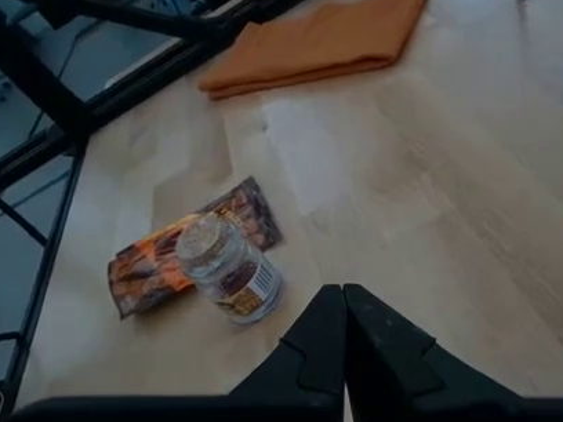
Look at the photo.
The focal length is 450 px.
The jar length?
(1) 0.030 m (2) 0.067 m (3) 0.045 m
(2) 0.067 m
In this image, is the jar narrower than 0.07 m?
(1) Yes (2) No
(1) Yes
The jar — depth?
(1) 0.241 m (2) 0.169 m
(1) 0.241 m
